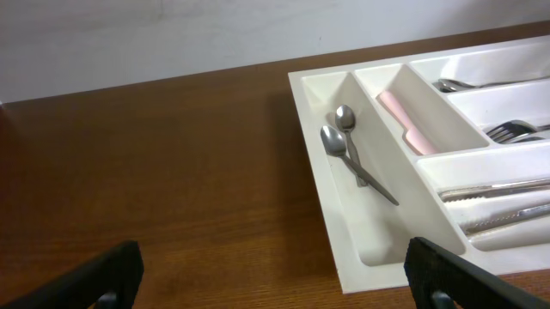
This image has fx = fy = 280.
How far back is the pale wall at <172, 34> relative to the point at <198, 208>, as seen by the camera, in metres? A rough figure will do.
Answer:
Approx. 0.24 meters
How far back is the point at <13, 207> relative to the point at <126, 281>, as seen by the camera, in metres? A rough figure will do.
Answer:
Approx. 0.26 meters
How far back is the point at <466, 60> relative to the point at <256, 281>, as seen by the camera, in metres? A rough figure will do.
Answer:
Approx. 0.17 meters
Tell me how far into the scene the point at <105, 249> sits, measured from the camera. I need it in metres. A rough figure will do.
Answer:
Approx. 0.28 meters
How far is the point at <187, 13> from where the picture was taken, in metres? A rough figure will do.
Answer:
Approx. 0.53 meters
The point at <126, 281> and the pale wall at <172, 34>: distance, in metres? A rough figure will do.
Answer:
Approx. 0.56 meters
